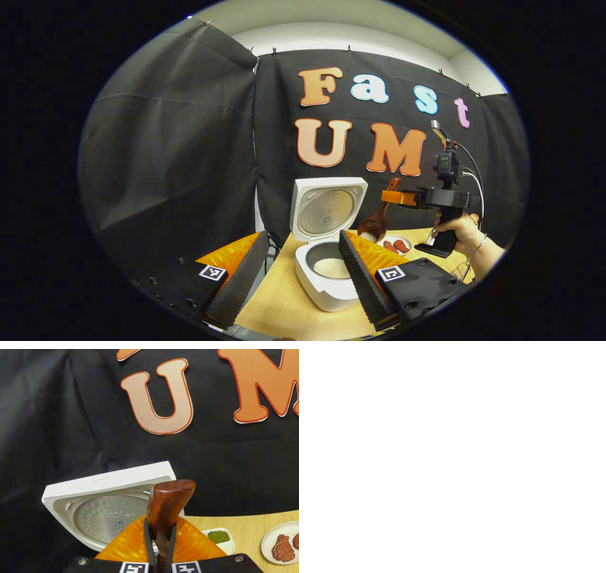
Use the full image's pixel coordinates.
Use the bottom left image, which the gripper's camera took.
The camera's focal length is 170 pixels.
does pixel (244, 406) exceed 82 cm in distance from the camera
No
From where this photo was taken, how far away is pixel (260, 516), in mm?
529 mm
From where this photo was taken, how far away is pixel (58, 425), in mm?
711 mm
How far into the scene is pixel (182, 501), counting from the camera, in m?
0.115 m
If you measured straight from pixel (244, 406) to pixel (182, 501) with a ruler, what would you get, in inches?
20.5 in
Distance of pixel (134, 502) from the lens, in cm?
26.0 cm
